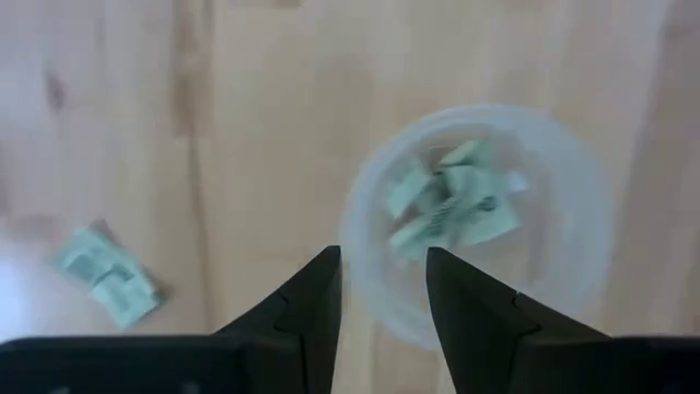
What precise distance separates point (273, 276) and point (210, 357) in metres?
0.19

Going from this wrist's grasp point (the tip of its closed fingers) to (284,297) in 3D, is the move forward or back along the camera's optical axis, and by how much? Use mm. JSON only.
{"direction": "back", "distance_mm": 38}

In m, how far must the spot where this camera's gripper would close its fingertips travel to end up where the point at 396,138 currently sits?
0.10

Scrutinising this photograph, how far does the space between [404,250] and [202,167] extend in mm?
126

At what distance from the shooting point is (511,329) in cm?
6.0

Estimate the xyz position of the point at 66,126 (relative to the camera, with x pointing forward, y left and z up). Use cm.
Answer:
(19.5, 16.0, 4.1)

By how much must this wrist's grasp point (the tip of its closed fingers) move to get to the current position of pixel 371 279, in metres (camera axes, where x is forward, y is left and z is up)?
(0.105, -0.001, -0.029)

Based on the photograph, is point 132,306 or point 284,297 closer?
point 284,297

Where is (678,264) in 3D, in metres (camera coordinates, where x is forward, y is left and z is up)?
(0.217, -0.202, -0.040)

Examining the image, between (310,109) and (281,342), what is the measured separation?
161 millimetres

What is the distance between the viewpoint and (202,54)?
0.19 metres

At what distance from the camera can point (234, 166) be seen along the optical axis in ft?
0.66

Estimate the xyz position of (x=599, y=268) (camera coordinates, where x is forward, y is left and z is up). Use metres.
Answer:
(0.218, -0.153, -0.042)

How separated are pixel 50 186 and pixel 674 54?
355mm

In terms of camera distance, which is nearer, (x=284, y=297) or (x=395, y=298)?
(x=284, y=297)

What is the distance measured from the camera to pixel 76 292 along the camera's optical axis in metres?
0.22

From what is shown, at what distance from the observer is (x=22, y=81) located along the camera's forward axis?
190 millimetres

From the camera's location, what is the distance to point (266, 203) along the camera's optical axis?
0.678ft

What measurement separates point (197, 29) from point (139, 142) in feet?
0.23

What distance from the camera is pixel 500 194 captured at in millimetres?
203

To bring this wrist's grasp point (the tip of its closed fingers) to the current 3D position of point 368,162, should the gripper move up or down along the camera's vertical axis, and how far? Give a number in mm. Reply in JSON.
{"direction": "up", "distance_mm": 40}

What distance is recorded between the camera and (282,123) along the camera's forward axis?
196 millimetres

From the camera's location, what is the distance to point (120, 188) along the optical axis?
0.667 feet

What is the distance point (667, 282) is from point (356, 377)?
0.21 m

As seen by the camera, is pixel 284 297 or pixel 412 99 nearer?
pixel 284 297
